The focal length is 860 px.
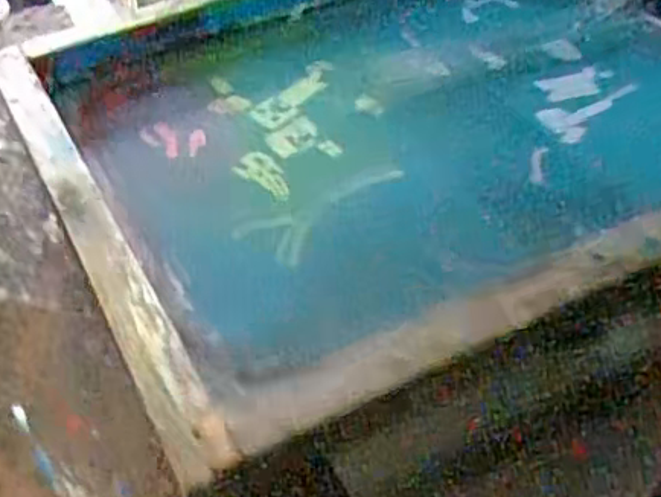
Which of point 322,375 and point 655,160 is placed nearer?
point 322,375

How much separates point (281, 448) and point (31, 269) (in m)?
0.237

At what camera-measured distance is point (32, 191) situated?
0.619 meters

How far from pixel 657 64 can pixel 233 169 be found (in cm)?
34.9

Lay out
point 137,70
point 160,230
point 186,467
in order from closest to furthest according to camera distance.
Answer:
point 186,467
point 160,230
point 137,70

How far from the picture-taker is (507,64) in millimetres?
711

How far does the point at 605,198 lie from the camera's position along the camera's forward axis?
24.02 inches

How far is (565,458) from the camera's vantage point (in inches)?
17.91

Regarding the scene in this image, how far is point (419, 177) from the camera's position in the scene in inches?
24.51

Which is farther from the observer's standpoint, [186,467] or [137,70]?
[137,70]

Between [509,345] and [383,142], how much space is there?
0.234m

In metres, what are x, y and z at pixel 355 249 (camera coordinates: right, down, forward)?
(0.016, 0.000, 0.578)

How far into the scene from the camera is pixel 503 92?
0.687 m

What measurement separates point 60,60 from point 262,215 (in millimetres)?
228

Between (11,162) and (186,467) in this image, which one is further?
(11,162)

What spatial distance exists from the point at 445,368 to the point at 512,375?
3.5 centimetres

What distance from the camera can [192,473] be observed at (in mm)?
419

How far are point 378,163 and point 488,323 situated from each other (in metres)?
0.194

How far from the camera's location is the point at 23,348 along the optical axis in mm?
524

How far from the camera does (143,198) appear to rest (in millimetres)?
591

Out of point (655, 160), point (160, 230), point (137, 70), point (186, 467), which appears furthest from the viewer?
point (137, 70)

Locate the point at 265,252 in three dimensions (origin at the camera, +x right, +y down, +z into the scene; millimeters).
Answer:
(-43, 2, 568)

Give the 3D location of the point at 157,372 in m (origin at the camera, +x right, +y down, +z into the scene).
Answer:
(-0.092, 0.065, 0.458)
